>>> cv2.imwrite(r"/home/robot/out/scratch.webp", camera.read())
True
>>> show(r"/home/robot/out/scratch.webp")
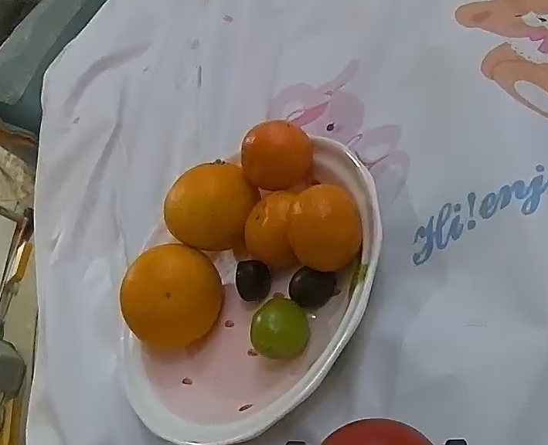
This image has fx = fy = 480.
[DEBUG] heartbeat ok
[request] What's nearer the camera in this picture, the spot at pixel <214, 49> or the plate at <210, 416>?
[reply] plate at <210, 416>
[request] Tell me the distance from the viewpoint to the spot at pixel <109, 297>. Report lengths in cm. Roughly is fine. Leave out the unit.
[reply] 37
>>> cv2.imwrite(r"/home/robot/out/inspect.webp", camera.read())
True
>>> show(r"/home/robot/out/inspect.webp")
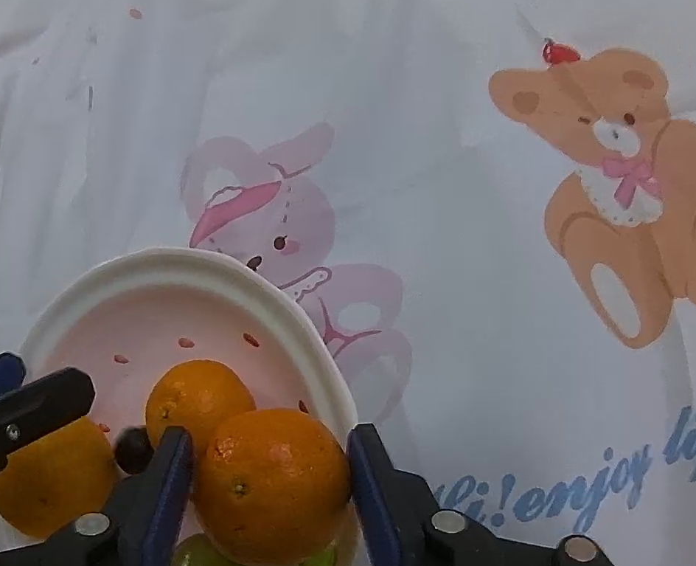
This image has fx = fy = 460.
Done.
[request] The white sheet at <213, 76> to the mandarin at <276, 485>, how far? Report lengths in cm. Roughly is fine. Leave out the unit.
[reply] 24
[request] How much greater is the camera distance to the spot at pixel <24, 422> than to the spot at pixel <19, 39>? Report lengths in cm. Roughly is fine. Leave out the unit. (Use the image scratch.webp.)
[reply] 76
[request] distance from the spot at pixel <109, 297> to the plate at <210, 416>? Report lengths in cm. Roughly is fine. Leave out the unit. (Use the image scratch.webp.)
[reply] 17
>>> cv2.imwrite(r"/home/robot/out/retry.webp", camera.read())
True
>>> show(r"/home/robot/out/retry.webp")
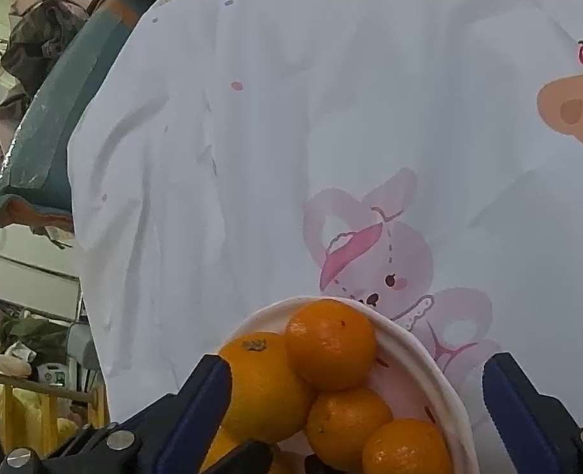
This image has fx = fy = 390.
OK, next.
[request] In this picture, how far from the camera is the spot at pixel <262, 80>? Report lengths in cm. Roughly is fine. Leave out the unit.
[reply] 32
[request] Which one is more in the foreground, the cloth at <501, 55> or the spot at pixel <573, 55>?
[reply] spot at pixel <573, 55>
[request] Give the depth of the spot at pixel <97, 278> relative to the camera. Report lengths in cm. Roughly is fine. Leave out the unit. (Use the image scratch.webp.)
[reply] 39
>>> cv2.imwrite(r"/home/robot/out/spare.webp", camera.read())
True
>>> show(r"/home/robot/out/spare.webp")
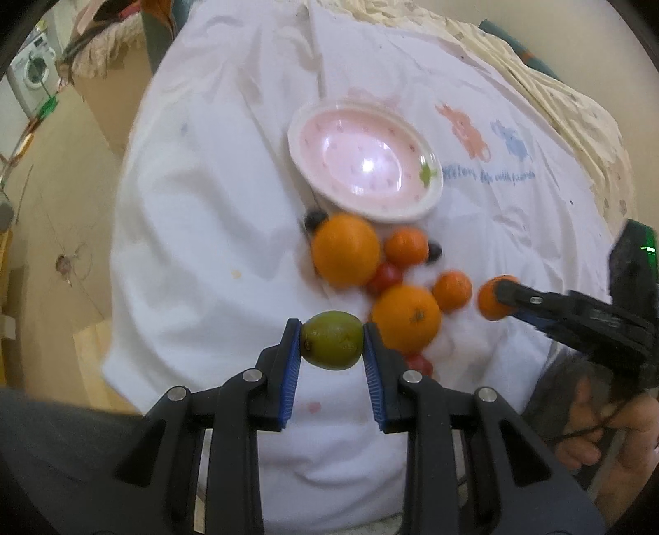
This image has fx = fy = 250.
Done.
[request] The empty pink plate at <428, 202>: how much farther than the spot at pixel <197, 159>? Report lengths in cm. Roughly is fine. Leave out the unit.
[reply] 6
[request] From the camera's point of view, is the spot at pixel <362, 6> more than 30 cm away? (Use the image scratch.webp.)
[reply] Yes
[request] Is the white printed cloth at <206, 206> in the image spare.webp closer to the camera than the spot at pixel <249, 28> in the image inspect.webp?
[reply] Yes
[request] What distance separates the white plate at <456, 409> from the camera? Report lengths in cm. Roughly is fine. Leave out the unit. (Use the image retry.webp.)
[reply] 13
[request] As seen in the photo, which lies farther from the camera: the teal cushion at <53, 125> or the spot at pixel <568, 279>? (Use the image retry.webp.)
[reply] teal cushion at <53, 125>
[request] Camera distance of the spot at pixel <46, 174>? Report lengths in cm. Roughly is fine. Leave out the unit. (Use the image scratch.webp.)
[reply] 51
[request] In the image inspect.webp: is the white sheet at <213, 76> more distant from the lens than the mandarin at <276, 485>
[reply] Yes
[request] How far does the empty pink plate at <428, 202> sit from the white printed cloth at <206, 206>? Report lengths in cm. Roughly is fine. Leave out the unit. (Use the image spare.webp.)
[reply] 24
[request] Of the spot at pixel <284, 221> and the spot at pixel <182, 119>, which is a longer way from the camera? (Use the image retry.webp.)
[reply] spot at pixel <182, 119>
